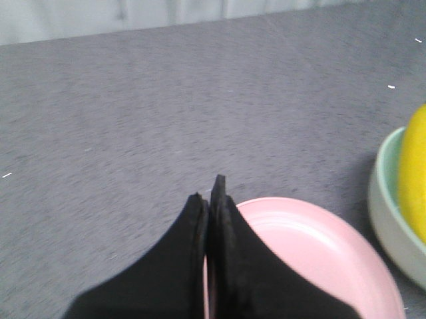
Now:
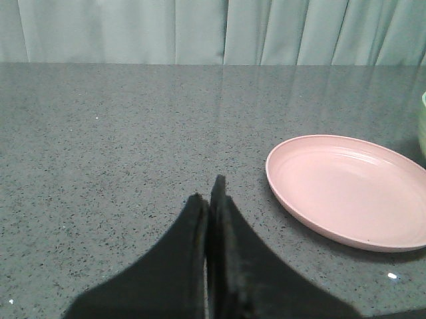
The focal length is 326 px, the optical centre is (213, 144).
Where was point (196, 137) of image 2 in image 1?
[93, 210]
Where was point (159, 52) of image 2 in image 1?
[34, 26]
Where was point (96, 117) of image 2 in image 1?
out of view
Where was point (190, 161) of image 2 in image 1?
[83, 269]
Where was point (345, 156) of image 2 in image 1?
[280, 225]
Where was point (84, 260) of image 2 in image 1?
out of view
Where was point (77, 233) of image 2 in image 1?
out of view
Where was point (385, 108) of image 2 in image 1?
[328, 103]
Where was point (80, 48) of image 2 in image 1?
out of view
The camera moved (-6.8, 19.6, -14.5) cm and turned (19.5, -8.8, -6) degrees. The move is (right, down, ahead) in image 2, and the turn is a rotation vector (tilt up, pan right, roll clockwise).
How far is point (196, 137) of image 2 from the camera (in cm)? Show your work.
In image 1: (93, 210)
Lens distortion: small
With the camera's turn undone = (93, 210) rotated by (-19.5, 8.8, 6) degrees = (123, 320)
Disparity in y = 320 - 137 = 183 px
Pixels from centre = 320 - 144 = 176 px
Depth = (focal length * move down - pixels from centre * move ahead) / disparity = (326 * 19.6 - 176 * (-14.5)) / 183 = (6389.6 - (-2552)) / 183 = 8941.6 / 183 = 48.9 cm
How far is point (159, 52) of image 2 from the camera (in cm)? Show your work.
In image 1: (34, 26)
Lens distortion: small
With the camera's turn undone = (34, 26) rotated by (-19.5, 8.8, 6) degrees = (110, 132)
Disparity in y = 132 - 52 = 80 px
Pixels from centre = 132 - 144 = -12 px
Depth = (focal length * move down - pixels from centre * move ahead) / disparity = (326 * 19.6 - (-12) * (-14.5)) / 80 = (6389.6 - 174) / 80 = 6215.6 / 80 = 77.7 cm
